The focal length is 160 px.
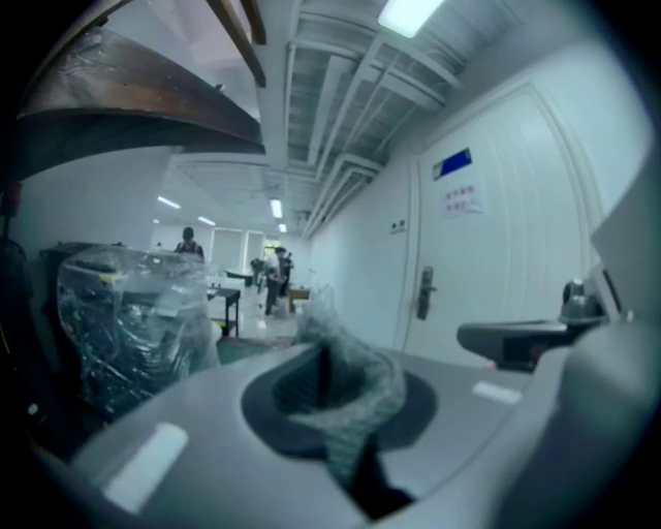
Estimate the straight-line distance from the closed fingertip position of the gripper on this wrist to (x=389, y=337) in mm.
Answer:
1289

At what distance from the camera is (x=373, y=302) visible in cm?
150.0

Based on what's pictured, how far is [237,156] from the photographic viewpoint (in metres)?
1.508

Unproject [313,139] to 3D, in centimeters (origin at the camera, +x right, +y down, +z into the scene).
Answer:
(-16.9, -118.8, 126.8)

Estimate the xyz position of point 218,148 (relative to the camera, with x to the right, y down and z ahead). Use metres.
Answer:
(-1.343, -1.372, 1.362)

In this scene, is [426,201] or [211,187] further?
[211,187]

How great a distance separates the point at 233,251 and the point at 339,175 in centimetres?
429.5

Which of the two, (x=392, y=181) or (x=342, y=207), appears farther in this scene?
(x=342, y=207)

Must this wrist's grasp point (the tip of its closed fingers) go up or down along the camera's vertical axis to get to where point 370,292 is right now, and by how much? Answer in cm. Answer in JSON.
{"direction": "down", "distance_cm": 26.1}

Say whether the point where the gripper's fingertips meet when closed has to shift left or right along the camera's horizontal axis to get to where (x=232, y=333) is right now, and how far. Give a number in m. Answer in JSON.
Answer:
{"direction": "left", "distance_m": 1.517}

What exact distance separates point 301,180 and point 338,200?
2.521 ft

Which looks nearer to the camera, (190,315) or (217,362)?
(190,315)

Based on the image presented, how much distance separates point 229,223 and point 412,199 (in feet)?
16.642

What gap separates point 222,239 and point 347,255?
4246mm

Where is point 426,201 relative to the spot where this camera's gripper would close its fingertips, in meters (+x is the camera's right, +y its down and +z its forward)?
(0.637, -0.467, 0.811)

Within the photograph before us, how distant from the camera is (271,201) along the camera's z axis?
2.813 metres

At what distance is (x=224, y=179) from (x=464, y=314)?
3.626 meters

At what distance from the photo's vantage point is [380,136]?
4.512 ft

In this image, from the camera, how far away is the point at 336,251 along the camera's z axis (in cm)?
302.7

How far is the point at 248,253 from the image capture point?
185.84 inches

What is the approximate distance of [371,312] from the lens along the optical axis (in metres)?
1.515

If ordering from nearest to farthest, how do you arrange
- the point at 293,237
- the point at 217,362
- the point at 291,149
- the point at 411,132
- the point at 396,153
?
the point at 217,362
the point at 411,132
the point at 396,153
the point at 291,149
the point at 293,237

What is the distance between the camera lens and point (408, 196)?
1113 mm

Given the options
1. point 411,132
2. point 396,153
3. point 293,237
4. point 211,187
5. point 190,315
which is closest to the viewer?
point 190,315

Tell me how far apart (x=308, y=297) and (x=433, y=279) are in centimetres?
329.3

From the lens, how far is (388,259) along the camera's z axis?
1327 mm

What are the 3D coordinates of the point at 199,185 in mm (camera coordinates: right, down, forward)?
(-2675, -1585, 2422)
